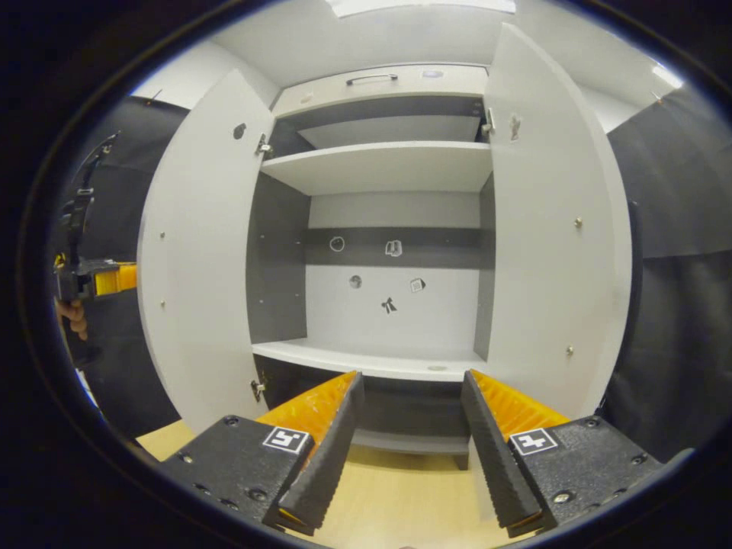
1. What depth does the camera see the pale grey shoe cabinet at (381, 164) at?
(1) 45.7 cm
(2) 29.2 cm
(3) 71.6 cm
1
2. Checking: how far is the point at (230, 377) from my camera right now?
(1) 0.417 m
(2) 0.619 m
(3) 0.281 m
1
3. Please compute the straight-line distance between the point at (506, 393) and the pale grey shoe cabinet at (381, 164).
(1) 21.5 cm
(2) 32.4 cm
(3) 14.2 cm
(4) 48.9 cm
4
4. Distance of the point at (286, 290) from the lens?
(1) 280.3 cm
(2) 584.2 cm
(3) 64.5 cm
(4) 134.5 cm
3
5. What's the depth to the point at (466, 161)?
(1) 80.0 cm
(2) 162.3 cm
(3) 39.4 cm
3
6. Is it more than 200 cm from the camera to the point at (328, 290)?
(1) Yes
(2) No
2
